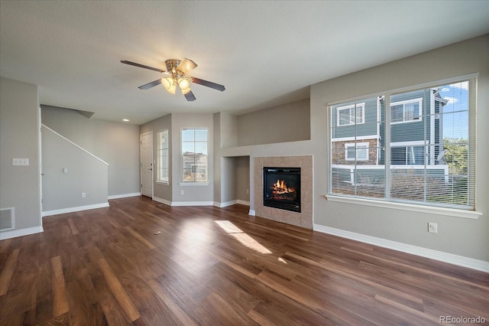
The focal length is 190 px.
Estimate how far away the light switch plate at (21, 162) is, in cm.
316.8
